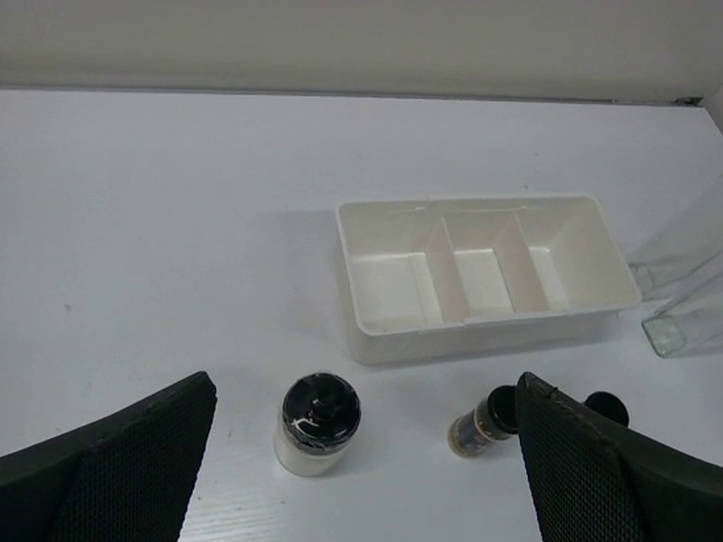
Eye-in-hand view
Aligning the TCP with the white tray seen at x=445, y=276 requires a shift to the right.
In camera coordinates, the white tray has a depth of 54.4 centimetres.
